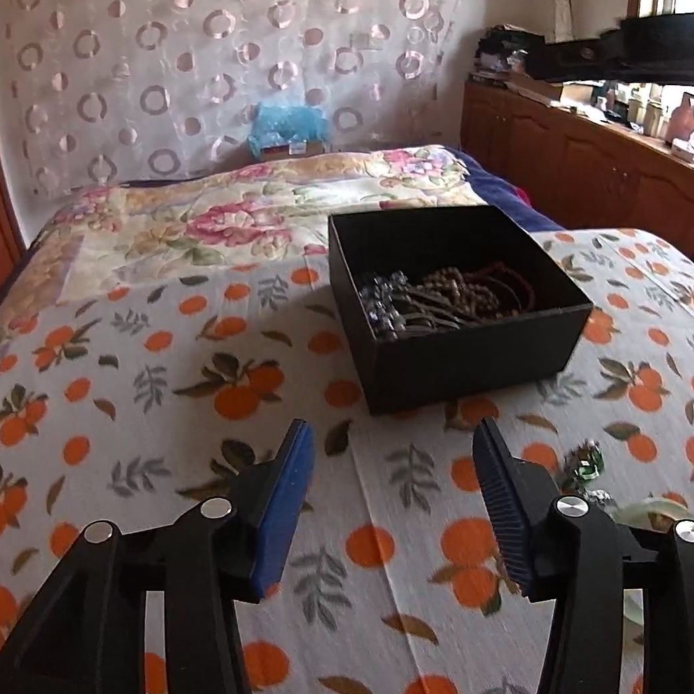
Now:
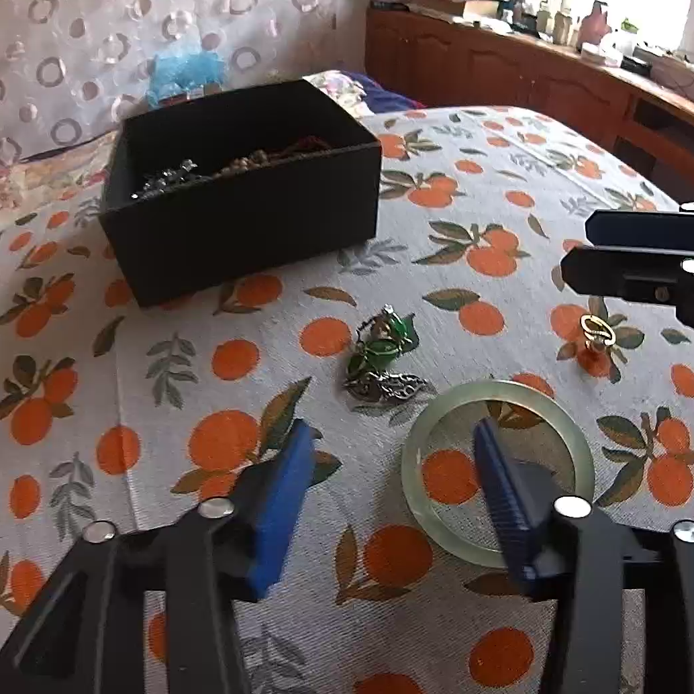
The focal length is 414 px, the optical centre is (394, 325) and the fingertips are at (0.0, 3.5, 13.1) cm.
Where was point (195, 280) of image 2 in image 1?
[427, 398]
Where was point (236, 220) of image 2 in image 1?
[481, 358]
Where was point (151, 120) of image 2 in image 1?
[354, 222]
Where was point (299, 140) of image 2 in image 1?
[489, 265]
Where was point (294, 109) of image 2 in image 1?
[487, 236]
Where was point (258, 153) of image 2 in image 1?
[452, 270]
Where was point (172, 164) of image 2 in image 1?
[379, 272]
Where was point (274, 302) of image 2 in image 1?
[494, 424]
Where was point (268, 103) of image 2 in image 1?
[462, 225]
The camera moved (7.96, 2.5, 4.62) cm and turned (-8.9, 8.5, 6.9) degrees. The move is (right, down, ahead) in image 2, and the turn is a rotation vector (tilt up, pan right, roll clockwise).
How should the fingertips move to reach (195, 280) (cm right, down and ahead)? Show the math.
In image 1: (427, 398)
Lens distortion: too large to triangulate
Depth by eye ≈ 17.4 cm
Right of the camera ≈ -9.2 cm
Down from the camera ≈ -2.1 cm
Offset = (right, down, depth) − fingertips = (-9.2, -2.1, 17.4) − (0.0, 3.5, 13.1) = (-9.2, -5.6, 4.3) cm
Between the fingers? no
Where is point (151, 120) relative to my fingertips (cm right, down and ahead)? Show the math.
In image 1: (354, 222)
Lens distortion: too large to triangulate
Depth by eye ≈ 20.3 cm
Right of the camera ≈ -15.3 cm
Down from the camera ≈ -12.8 cm
Offset = (right, down, depth) − fingertips = (-15.3, -12.8, 20.3) − (0.0, 3.5, 13.1) = (-15.3, -16.3, 7.2) cm
Between the fingers? no
